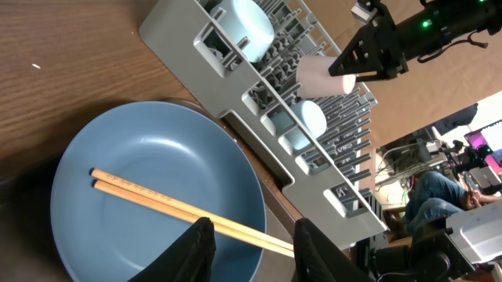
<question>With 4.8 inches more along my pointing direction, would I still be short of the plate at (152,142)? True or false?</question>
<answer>true</answer>
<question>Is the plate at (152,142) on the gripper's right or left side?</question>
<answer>left</answer>
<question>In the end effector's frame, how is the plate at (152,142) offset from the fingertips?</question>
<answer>left by 4.3 inches, down by 2.0 inches, forward by 7.0 inches</answer>
